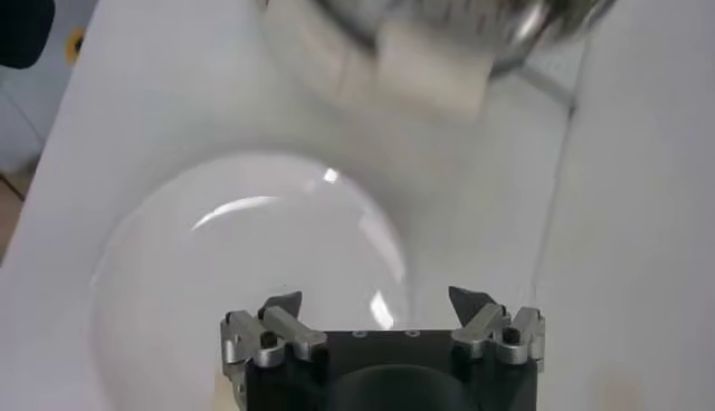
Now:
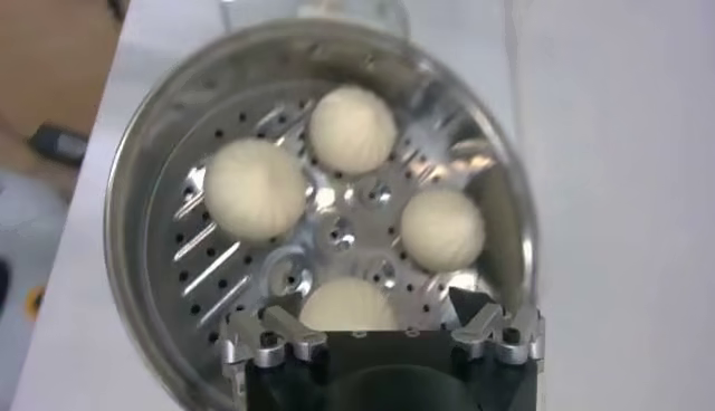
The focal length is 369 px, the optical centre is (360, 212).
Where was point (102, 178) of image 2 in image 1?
out of view
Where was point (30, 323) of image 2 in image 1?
[69, 68]
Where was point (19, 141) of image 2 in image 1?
out of view
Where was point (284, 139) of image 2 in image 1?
out of view
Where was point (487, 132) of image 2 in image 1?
out of view
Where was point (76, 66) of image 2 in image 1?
out of view
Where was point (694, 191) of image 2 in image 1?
out of view
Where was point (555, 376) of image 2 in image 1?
[568, 190]
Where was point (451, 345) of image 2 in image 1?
on the gripper
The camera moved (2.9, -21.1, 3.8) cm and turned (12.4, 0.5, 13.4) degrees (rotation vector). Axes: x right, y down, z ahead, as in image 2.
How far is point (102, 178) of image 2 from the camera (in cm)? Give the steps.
In image 1: out of view, so can't triangulate
Depth by eye ≈ 40.1 cm
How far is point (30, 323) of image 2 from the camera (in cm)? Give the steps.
In image 1: (69, 68)
Lens distortion: small
With the camera's turn undone = (69, 68) rotated by (-12.4, -0.5, -13.4) degrees = (60, 220)
Disparity in y = 220 − 323 = -103 px
Pixels from centre = 220 − 212 = 8 px
Depth = (focal length × move down − pixels from centre × move ahead) ÷ disparity = (369 × (-21.1) − 8 × 3.8) ÷ (-103) = (-7785.9 − 30.4) ÷ (-103) = -7816.3 ÷ (-103) = 75.9 cm
